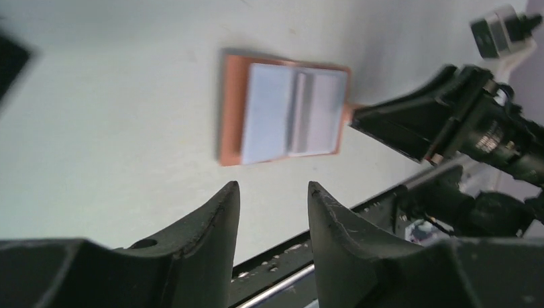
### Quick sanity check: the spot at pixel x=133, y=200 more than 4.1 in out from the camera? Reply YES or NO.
YES

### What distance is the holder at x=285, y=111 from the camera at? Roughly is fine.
30 cm

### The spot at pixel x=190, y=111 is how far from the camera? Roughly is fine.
26 cm

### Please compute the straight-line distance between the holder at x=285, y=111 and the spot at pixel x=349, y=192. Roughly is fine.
18 cm

